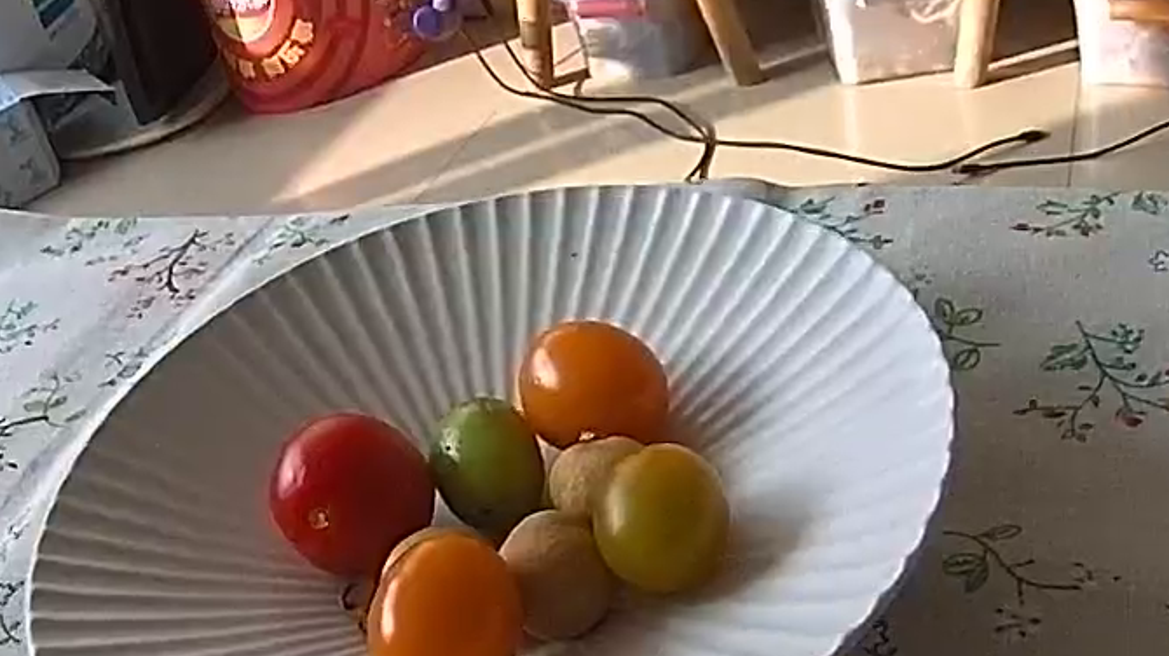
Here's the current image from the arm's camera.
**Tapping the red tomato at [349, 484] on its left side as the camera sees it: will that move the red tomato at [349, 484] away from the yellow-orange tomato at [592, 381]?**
no

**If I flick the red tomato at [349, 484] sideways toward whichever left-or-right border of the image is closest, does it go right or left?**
left

